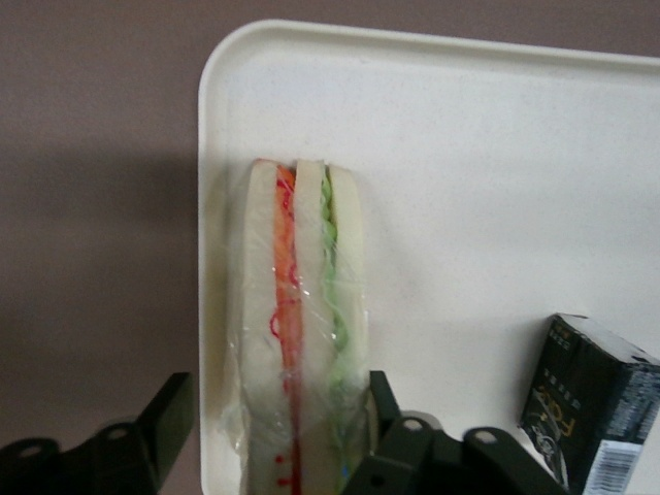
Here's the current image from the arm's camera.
| the point at (322, 228) → the point at (226, 172) length (cm) | 7 |
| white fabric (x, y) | White fabric not found |
| camera depth of the small dark box (cm) | 18 |
| tray pixel | (495, 155) |
| the point at (467, 51) distance from lens (cm) | 19 |
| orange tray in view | No |
| sandwich position in the image | (300, 330) |
